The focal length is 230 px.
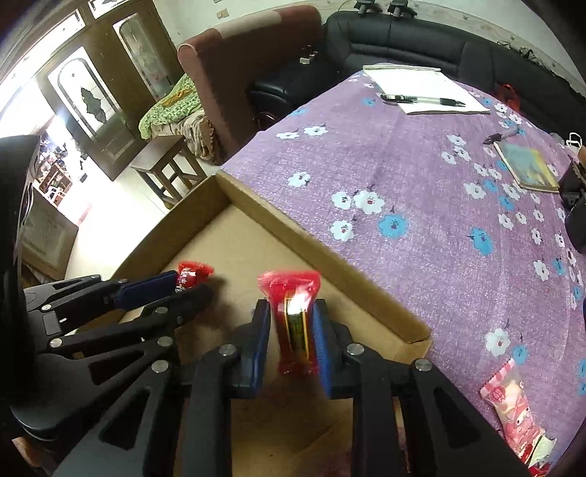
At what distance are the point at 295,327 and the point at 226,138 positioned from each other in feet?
4.258

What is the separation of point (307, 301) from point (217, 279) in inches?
3.55

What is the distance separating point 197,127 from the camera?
1.161 metres

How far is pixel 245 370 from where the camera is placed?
0.225 feet

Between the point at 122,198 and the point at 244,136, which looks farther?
the point at 122,198

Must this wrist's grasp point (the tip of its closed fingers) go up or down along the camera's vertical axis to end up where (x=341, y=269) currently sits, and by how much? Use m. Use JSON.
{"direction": "up", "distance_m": 0.024}

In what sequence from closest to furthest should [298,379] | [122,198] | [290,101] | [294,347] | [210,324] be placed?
[294,347] → [298,379] → [210,324] → [290,101] → [122,198]

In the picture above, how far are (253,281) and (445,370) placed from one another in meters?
0.158

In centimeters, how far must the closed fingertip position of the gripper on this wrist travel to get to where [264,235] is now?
7.6

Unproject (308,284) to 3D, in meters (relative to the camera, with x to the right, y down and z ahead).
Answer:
(0.009, 0.021, 0.123)

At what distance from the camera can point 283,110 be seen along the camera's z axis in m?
0.968

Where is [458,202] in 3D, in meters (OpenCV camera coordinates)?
(0.157, -0.041, 0.166)

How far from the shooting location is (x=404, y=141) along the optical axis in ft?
0.706

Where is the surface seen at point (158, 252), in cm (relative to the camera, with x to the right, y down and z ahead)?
(-12.0, 0.5, 17.8)

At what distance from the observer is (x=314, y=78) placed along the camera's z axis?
936 millimetres

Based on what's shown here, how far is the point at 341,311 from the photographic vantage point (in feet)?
0.481

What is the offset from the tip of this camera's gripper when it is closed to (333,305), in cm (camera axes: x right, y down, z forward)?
(2.8, 0.4, 2.0)

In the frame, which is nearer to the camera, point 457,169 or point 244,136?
point 457,169

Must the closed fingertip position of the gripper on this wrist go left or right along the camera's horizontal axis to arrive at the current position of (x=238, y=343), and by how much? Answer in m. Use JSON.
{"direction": "left", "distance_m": 0.022}

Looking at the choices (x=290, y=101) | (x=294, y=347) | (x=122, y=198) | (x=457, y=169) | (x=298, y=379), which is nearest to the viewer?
(x=294, y=347)

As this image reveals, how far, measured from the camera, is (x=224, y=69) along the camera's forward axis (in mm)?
811

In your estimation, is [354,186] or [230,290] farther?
[354,186]

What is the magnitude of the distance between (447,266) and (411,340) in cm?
6.9

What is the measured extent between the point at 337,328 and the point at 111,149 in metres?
3.091

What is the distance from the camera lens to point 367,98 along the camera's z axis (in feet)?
0.895

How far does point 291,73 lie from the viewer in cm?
92.2

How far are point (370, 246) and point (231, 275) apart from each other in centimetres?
11.1
